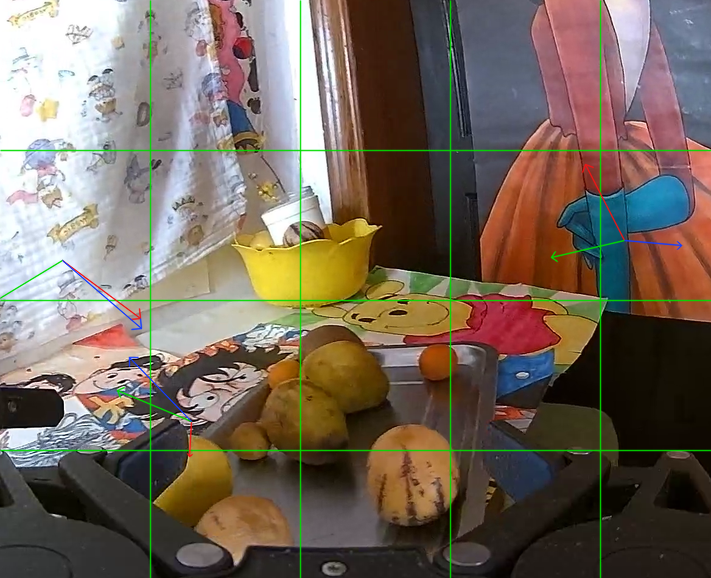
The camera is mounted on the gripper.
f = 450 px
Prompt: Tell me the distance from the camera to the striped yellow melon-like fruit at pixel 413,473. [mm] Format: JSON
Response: {"answer_mm": 202}

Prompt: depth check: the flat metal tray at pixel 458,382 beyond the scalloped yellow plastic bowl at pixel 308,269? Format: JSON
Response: {"answer": false}

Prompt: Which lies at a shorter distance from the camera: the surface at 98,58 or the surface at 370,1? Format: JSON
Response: {"answer": "surface at 98,58"}

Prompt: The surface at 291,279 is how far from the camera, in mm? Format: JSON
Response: {"answer_mm": 589}

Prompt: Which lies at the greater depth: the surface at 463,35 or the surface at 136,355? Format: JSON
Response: {"answer": "surface at 463,35"}

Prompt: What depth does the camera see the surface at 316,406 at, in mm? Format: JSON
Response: {"answer_mm": 277}

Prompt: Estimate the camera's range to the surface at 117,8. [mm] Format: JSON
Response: {"answer_mm": 451}

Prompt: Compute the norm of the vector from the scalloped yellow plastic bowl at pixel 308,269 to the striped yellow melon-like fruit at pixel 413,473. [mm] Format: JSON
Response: {"answer_mm": 404}

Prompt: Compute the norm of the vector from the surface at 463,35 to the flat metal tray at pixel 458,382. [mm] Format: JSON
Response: {"answer_mm": 704}

